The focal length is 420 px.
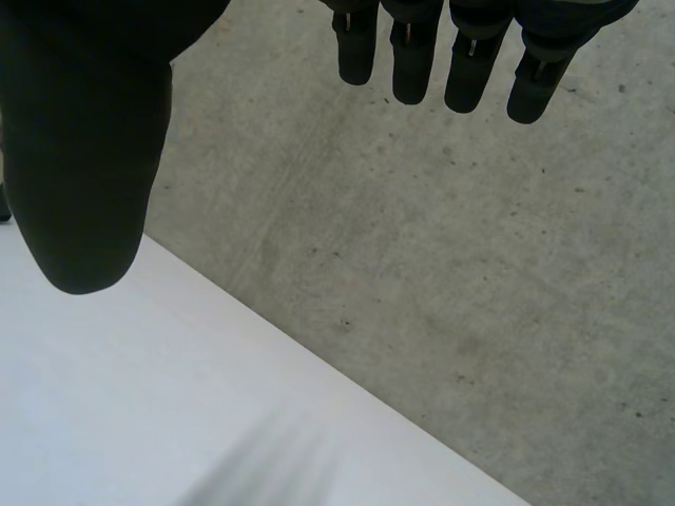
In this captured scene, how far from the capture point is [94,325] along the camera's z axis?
1.503 feet

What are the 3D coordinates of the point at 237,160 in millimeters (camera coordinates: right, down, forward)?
(-171, -159, 742)

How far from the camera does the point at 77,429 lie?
12.95 inches

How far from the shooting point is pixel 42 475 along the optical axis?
0.283 meters

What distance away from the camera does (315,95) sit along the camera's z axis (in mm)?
701

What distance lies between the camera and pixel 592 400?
2.014 feet

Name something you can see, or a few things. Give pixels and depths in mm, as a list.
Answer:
- concrete wall (475, 264): 648 mm

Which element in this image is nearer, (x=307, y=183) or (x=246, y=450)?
(x=246, y=450)

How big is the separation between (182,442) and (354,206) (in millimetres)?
438

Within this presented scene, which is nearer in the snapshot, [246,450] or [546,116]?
[246,450]

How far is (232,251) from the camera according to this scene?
0.753 m

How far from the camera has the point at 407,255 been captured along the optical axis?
0.674m

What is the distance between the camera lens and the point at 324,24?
69.3 cm

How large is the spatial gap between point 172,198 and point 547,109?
2.144 ft

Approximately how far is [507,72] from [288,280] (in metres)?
0.483

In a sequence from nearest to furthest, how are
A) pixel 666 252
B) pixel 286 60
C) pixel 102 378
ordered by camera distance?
pixel 102 378
pixel 666 252
pixel 286 60

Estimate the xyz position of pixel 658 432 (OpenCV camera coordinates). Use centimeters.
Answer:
(46.9, 26.5, 59.4)

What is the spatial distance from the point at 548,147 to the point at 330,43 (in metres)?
0.385
